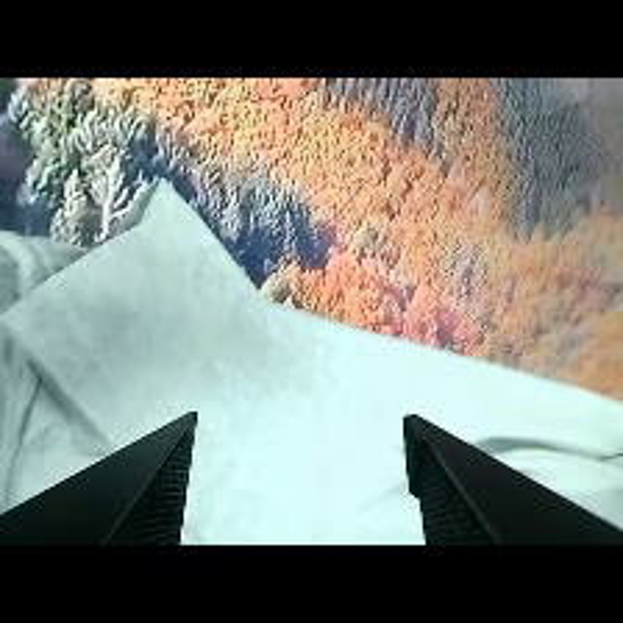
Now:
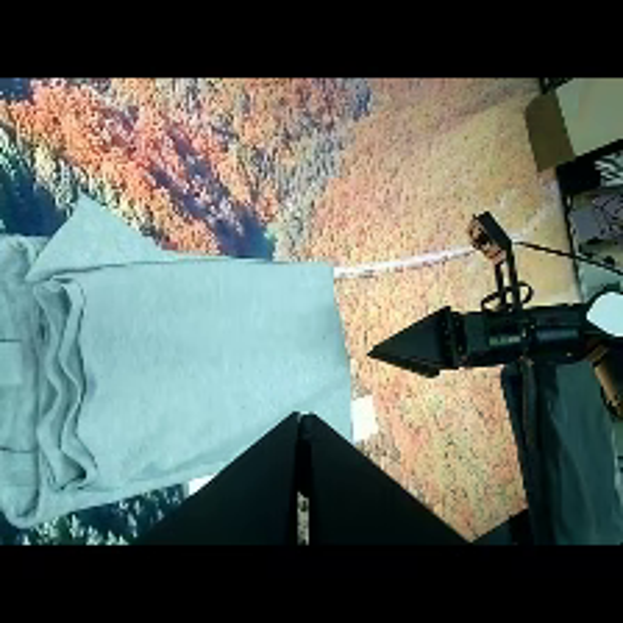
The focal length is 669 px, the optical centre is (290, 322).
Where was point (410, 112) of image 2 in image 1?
out of view
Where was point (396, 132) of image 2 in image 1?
out of view
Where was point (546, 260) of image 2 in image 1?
out of view
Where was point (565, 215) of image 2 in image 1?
out of view
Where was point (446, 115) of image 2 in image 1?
out of view
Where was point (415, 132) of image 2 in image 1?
out of view
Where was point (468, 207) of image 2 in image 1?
out of view
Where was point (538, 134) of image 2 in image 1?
out of view
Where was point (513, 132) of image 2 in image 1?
out of view
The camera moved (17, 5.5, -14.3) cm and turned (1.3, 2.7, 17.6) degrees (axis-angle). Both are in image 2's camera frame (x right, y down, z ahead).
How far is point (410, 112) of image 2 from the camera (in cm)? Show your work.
Match in image 1: out of view, so can't triangulate
Depth ≈ 85.2 cm
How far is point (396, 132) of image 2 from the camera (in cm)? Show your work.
Match in image 1: out of view, so can't triangulate
Depth ≈ 82.5 cm
